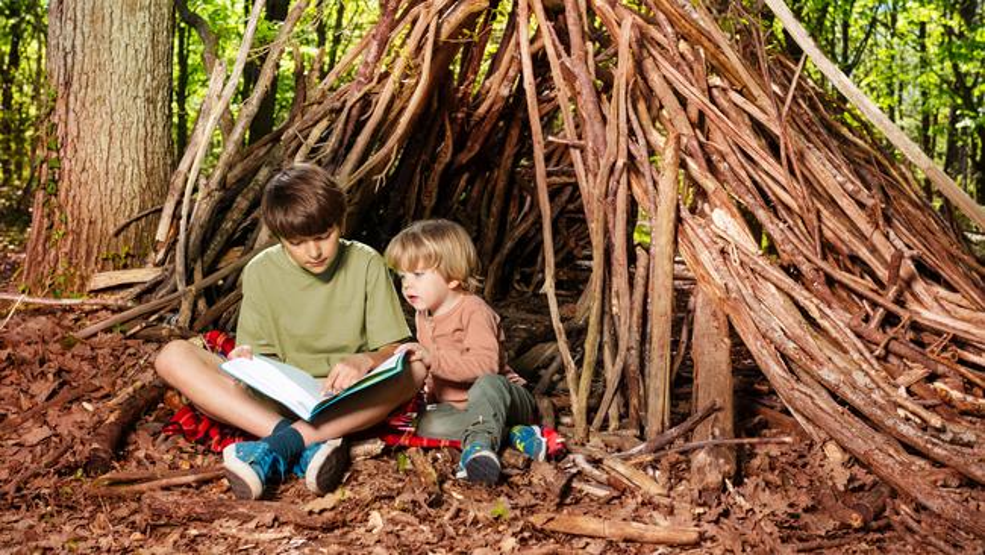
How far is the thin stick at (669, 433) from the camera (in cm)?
348.4
